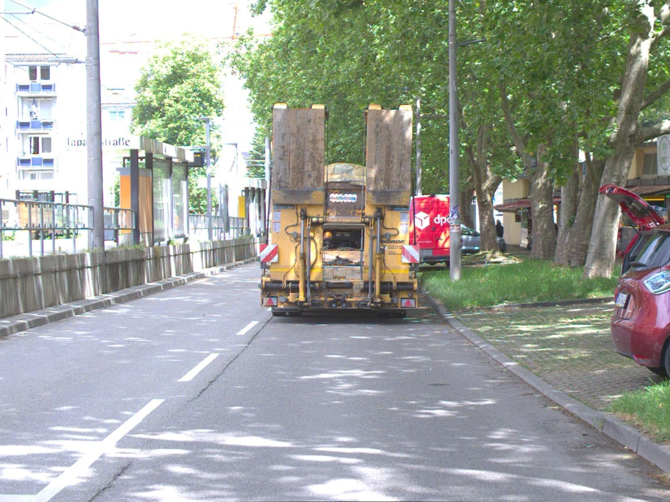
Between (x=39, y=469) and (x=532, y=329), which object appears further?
(x=532, y=329)

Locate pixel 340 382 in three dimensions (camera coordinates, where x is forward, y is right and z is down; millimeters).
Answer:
(14579, 59, 1323)

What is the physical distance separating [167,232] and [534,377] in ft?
74.9

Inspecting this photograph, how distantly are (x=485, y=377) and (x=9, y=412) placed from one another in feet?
17.4

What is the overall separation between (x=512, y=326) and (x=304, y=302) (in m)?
3.35

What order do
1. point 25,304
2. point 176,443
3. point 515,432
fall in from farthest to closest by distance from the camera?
point 25,304, point 515,432, point 176,443

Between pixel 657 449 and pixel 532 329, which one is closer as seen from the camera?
pixel 657 449

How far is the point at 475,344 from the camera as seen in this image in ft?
63.3

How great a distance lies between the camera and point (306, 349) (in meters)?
18.3

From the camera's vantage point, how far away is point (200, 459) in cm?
966

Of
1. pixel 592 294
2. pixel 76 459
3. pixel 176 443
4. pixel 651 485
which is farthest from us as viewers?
pixel 592 294

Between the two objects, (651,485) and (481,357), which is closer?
(651,485)

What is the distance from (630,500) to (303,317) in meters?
16.3

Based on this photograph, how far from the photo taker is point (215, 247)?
45874 millimetres

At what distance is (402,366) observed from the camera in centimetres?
1623

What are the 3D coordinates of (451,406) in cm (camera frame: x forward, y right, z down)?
(1267, 103, 136)

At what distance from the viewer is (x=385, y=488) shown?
28.4ft

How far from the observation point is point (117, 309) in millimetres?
25720

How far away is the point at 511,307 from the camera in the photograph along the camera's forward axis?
2572 cm

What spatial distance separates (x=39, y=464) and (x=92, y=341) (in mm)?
9771

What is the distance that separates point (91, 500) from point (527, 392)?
6.37 metres

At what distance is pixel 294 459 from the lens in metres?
9.84

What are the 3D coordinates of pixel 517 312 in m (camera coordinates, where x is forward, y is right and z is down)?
(24.95, 3.18, 1.07)
